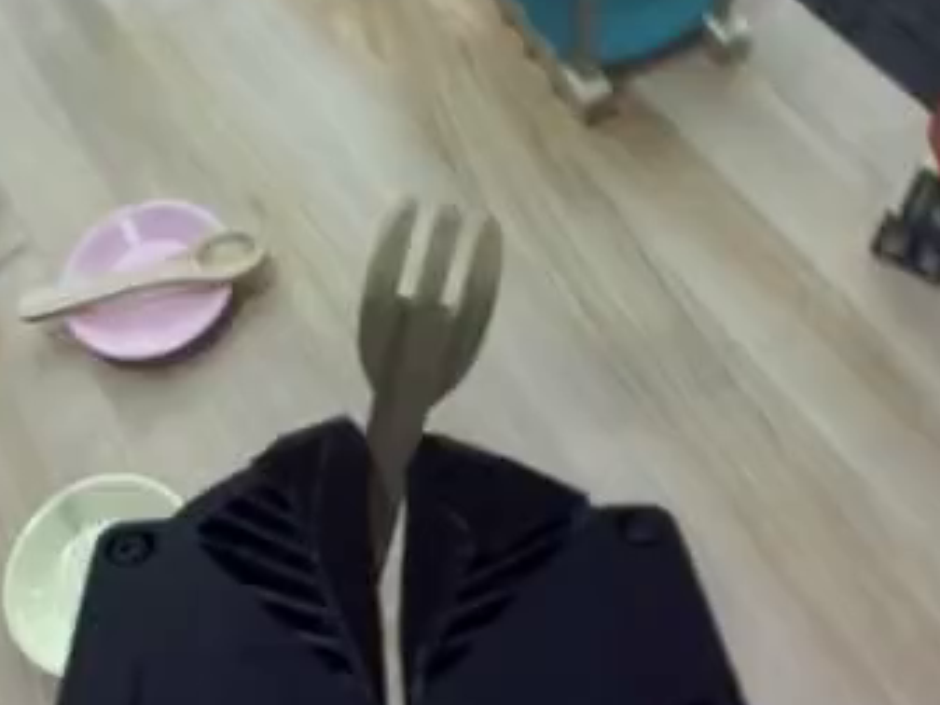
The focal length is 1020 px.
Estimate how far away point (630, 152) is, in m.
0.436
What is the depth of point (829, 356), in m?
0.385
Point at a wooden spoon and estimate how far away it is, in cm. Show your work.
Position in the image: (228, 255)
Opposite edges: (26, 318), (261, 246)
Apparent size = √((261 - 26)² + (318 - 246)²) = 246 px
Actual size ≈ 10.3 cm
Distance from the camera = focal length · actual size / apparent size = 1020 · 10.3 / 246 = 42.7 cm
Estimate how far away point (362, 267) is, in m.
0.432
